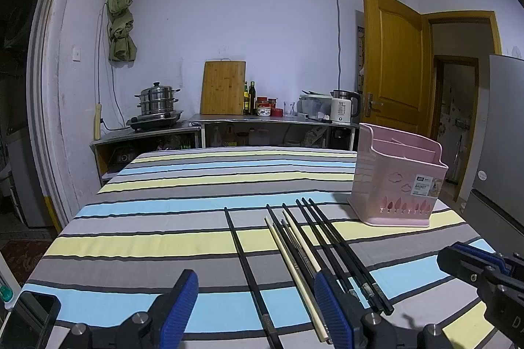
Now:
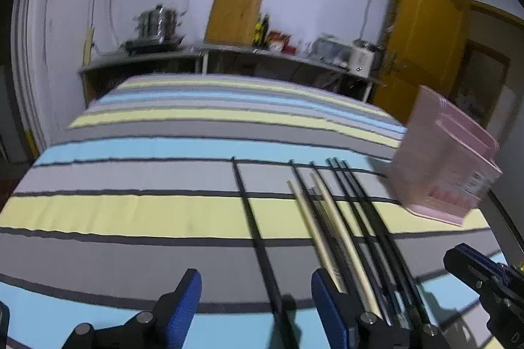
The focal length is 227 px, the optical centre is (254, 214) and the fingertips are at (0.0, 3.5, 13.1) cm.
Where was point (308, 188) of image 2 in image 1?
[279, 220]
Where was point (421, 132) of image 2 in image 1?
[364, 159]
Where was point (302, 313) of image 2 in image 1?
[270, 291]
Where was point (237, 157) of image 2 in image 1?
[227, 207]
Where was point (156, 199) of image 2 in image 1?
[174, 235]
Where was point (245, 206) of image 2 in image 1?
[233, 235]
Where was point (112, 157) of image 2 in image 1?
[140, 212]
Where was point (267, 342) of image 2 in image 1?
[247, 308]
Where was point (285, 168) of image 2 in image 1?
[263, 210]
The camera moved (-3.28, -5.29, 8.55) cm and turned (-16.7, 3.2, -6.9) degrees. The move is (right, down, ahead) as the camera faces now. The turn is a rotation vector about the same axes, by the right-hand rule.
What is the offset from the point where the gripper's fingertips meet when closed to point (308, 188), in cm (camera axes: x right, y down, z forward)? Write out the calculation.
Same point in image 1: (279, 220)
Lens distortion: small
With the camera's turn undone = (279, 220) rotated by (16.7, -3.2, 6.9) degrees = (270, 155)
Disparity in x = 270 − 308 = -38 px
Pixels from centre = 270 − 254 = 16 px
Depth = (focal length × move right − pixels from centre × move ahead) ÷ disparity = (227 × (-3.28) − 16 × 8.55) ÷ (-38) = (-744.56 − 136.8) ÷ (-38) = -881.36 ÷ (-38) = 23.2 cm
Right of the camera = (x − centre x) × depth ÷ focal length = (308 − 254) × 23.2 ÷ 227 = 5.5 cm
Down from the camera = (y − centre y) × depth ÷ focal length = (188 − 214) × 23.2 ÷ 227 = -2.7 cm
Offset = (right, down, depth) − fingertips = (5.5, -2.7, 23.2) − (0.0, 3.5, 13.1) = (5.5, -6.2, 10.1) cm
Would closing now pinch that exact spot? no
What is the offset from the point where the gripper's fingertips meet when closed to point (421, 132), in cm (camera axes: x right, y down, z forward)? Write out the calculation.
Same point in image 1: (364, 159)
Lens distortion: too large to triangulate
Depth by eye ≈ 20.1 cm
Right of the camera ≈ 19.7 cm
Down from the camera ≈ -9.7 cm
Offset = (right, down, depth) − fingertips = (19.7, -9.7, 20.1) − (0.0, 3.5, 13.1) = (19.7, -13.2, 7.0) cm
Would closing now pinch that exact spot? no
